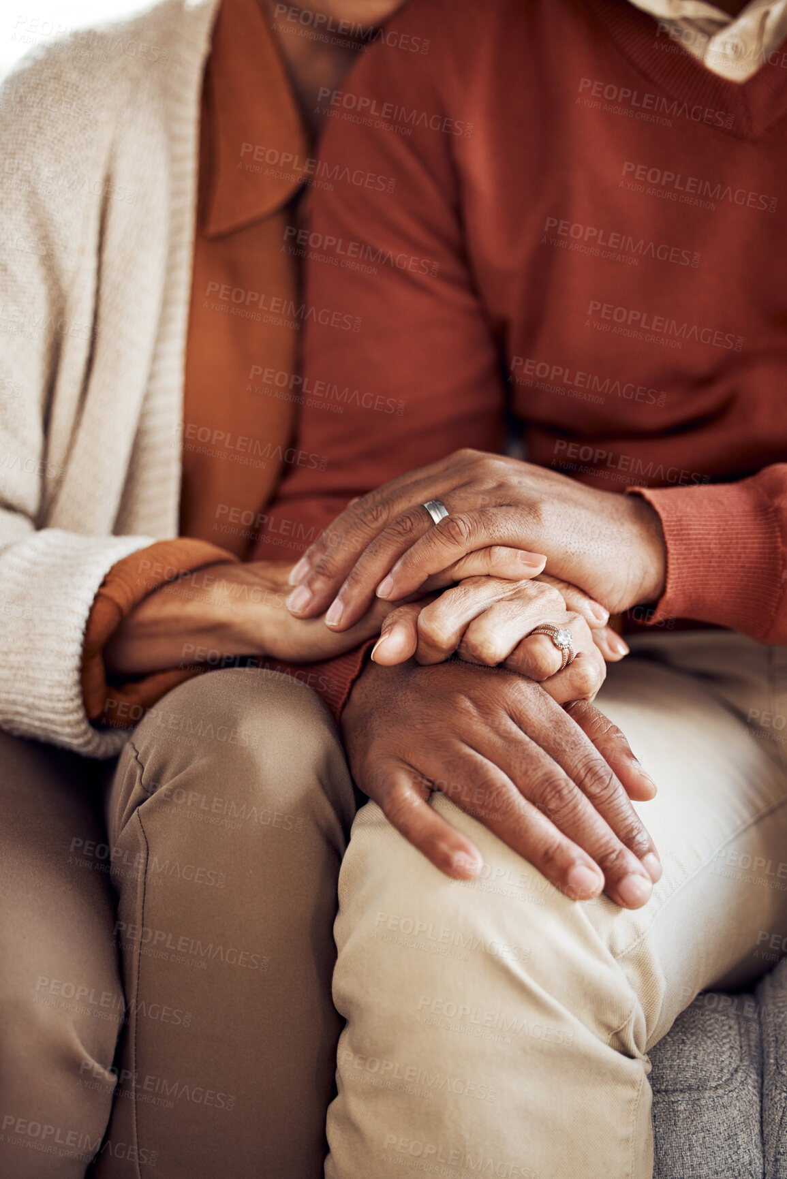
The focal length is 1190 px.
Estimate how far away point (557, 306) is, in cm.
66.4
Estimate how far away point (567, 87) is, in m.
0.642
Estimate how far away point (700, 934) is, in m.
0.517
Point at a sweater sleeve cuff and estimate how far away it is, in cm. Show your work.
Pixel: (122, 605)
Endpoints: (98, 722), (174, 539)
Apparent span = sqrt((174 - 98)^2 + (722 - 539)^2) = 198 px
Actual span ≈ 9.8 cm
Distance from the camera = focal length * actual span / apparent span = 1190 * 9.8 / 198 = 58.9 cm
